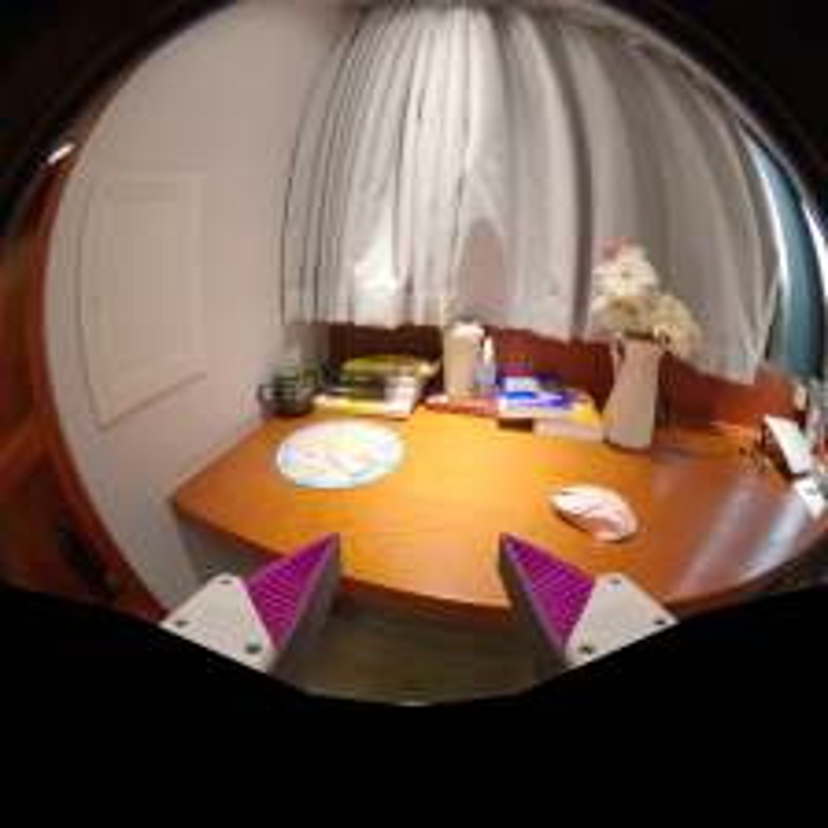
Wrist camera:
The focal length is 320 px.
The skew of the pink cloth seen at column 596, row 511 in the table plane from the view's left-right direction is 48°.
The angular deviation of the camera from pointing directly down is 65°.
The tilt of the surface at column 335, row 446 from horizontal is 0°.
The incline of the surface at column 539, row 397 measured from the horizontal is 5°.
